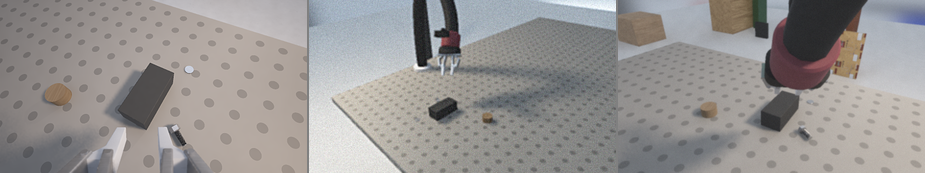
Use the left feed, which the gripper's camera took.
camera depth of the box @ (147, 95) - 23.9 cm.
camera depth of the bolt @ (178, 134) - 23.6 cm.
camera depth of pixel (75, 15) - 40.5 cm.
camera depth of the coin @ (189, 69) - 30.2 cm.
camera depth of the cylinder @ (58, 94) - 27.1 cm.
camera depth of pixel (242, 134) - 24.2 cm.
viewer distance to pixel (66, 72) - 32.0 cm.
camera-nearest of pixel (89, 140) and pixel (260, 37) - Pixel (89, 140).
